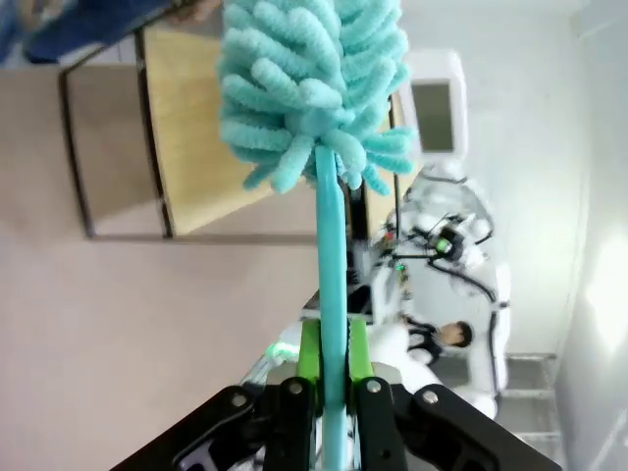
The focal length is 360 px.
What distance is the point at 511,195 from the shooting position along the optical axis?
10.699ft

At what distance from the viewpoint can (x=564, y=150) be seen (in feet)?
9.284

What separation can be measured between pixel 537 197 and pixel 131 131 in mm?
3705

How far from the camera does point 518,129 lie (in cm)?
299.7

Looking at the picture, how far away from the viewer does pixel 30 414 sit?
0.276 meters

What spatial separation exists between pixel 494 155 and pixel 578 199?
1.026 m

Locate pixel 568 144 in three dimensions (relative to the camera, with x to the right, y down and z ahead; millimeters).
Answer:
(2493, -945, 2785)

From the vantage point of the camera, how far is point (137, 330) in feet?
1.472

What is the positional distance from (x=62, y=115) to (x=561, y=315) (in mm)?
4467

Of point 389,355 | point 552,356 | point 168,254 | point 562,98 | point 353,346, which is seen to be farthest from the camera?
point 552,356

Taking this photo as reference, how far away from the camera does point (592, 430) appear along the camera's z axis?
211.1 cm

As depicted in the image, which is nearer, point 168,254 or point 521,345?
point 168,254

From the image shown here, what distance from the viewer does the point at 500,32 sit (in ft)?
8.891

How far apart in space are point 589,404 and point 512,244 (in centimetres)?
187.8

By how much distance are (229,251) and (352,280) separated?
5.466ft

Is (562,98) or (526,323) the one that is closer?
(562,98)

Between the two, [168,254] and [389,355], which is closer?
[168,254]

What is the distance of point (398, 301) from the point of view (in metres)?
2.923

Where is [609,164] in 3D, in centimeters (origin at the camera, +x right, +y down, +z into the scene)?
(250.7, -65.1, 222.9)

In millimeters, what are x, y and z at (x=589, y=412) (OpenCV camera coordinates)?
(2503, 1568, 2268)

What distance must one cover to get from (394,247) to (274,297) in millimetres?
2121

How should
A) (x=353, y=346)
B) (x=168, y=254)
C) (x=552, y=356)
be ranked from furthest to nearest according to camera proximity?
(x=552, y=356) → (x=168, y=254) → (x=353, y=346)

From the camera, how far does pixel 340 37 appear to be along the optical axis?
115mm
